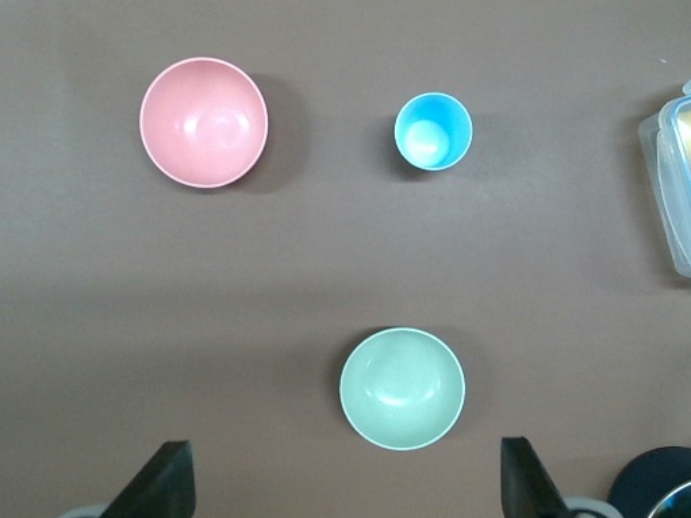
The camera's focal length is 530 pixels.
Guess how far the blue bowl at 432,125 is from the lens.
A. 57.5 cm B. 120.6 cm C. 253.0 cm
A
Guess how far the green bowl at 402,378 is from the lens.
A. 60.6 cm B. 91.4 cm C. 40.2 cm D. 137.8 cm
A
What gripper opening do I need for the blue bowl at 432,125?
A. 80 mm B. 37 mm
A
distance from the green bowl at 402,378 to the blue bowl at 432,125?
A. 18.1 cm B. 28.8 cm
B
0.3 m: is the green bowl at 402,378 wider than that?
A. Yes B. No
B
